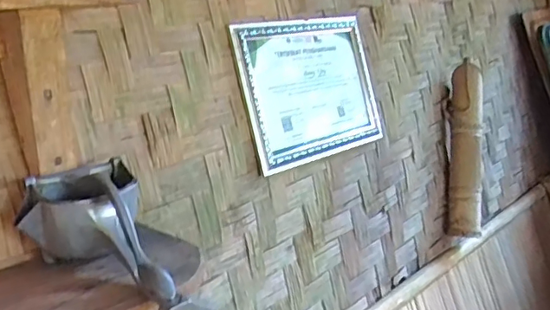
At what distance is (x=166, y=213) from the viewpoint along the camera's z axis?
0.78 metres

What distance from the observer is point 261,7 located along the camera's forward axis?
95.5 centimetres

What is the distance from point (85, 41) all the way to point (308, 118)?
427 millimetres

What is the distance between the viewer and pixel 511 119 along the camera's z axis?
5.499 feet

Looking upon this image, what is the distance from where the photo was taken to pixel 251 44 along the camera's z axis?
91.0 cm

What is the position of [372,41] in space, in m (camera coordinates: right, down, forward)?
(0.212, -0.249, 1.169)

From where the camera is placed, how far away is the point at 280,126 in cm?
93.6

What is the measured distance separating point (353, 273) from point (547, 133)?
100.3 centimetres

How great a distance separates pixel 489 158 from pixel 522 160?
0.809 ft

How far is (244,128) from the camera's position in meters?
0.89

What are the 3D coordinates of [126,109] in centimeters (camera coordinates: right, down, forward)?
(-20.9, -6.4, 74.8)

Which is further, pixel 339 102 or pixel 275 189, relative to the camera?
pixel 339 102

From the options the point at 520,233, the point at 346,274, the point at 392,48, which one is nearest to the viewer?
the point at 346,274

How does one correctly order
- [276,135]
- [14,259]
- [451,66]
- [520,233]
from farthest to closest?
[520,233] → [451,66] → [276,135] → [14,259]

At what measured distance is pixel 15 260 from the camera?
63.0 centimetres

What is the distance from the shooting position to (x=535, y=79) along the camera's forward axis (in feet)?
5.60

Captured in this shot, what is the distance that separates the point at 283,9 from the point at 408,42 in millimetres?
419

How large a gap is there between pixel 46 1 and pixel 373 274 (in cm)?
83.8

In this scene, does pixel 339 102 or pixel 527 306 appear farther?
pixel 527 306

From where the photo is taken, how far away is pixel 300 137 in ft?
3.16

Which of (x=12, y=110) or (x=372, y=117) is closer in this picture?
(x=12, y=110)

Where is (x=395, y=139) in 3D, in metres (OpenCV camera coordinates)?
(0.266, -0.034, 1.187)

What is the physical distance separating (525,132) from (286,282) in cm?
113.0
